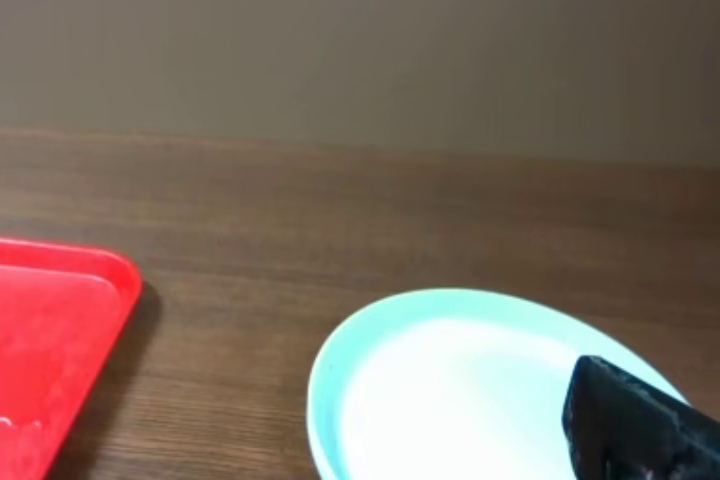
What planar nudge makes the fingers point straight at the plates @ x=486, y=407? Round it.
right by 4 inches and down by 7 inches
Would moving the gripper 10 inches in its pointing direction leave it still before the plates @ x=486, y=407?
no
